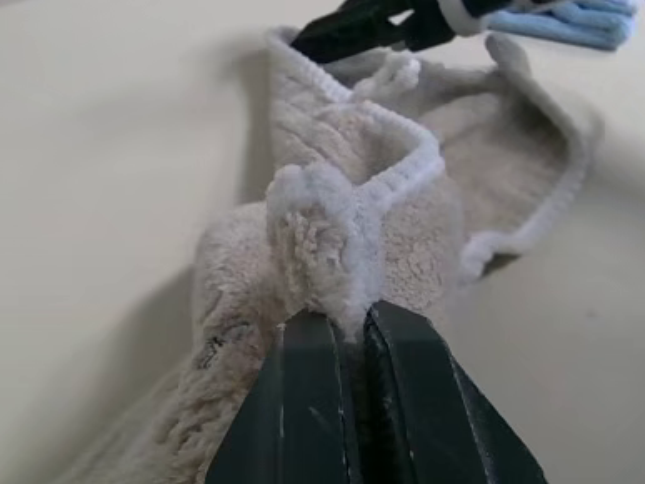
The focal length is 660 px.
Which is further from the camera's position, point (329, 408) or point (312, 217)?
point (312, 217)

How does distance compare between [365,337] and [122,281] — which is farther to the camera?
[122,281]

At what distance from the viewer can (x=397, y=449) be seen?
0.064m

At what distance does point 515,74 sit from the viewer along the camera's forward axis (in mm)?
386

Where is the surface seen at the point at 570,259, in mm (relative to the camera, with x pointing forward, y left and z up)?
(282, -105, -7)

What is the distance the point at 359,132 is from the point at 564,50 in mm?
316

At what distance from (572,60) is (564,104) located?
9.6 cm

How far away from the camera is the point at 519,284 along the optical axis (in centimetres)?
26.3

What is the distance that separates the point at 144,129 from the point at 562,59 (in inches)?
12.78

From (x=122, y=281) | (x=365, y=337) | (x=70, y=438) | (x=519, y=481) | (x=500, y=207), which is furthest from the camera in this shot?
(x=500, y=207)

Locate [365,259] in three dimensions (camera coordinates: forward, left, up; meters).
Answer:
(0.093, -0.006, -0.002)

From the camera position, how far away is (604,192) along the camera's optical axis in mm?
334

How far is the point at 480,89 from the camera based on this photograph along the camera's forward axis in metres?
0.392

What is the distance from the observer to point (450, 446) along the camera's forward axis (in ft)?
0.209

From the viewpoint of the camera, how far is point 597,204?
1.057 feet

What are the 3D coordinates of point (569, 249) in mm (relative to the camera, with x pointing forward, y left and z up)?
(288, -106, -3)

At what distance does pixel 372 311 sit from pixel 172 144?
0.263 meters

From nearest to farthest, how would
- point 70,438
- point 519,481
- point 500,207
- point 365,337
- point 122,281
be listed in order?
point 519,481, point 365,337, point 70,438, point 122,281, point 500,207

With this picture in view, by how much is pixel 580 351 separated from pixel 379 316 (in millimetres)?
174

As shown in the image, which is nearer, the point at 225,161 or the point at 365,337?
the point at 365,337

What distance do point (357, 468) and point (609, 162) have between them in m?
0.341

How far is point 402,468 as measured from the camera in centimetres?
6.2

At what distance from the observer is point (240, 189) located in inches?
11.79
